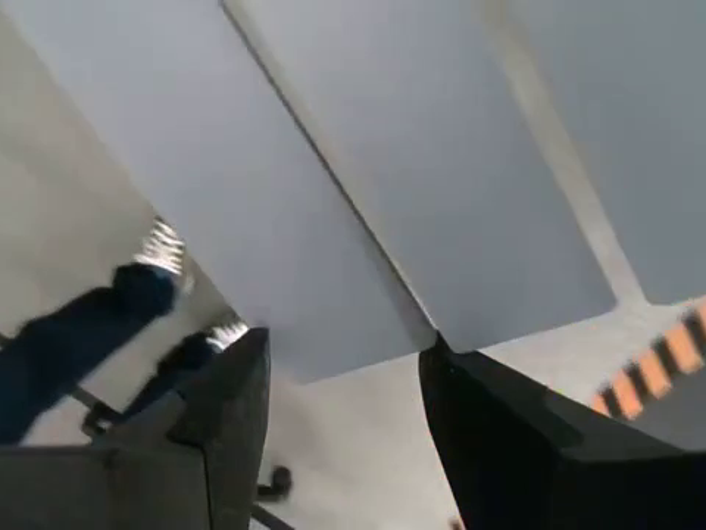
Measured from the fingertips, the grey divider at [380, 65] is 6.0 centimeters away.
